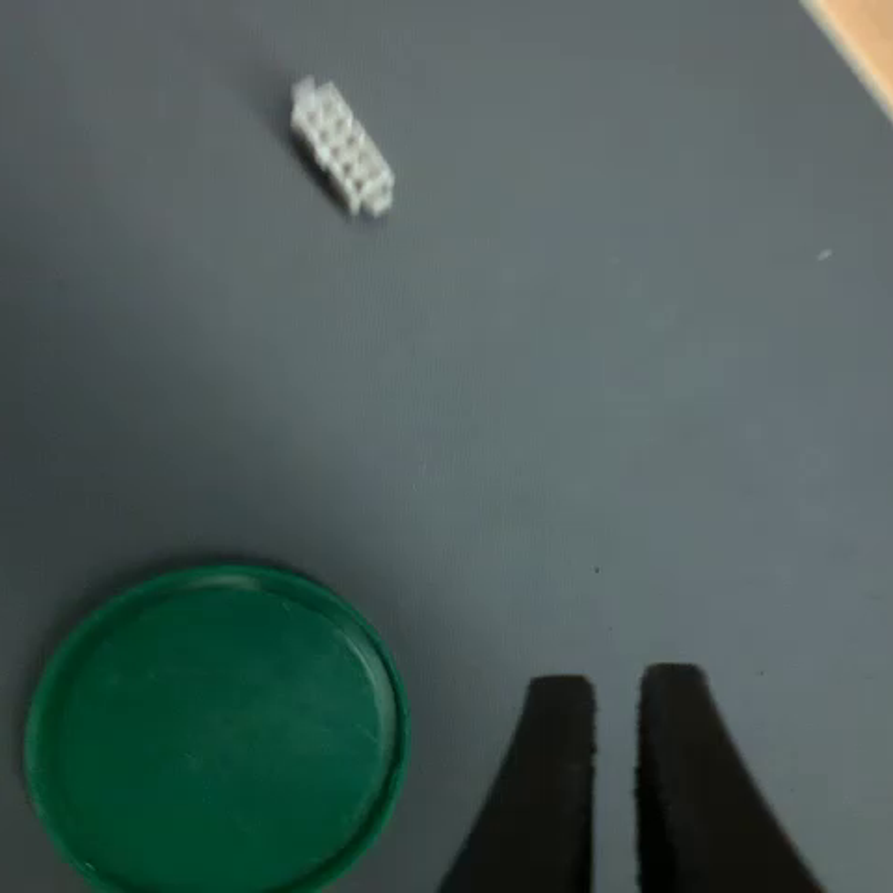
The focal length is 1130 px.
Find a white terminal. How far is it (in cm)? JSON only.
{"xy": [341, 142], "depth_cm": 26.5}
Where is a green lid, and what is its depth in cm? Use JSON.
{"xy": [216, 722], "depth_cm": 26.9}
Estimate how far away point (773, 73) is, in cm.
28.8
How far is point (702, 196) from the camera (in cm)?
28.6
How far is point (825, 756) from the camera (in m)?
0.304
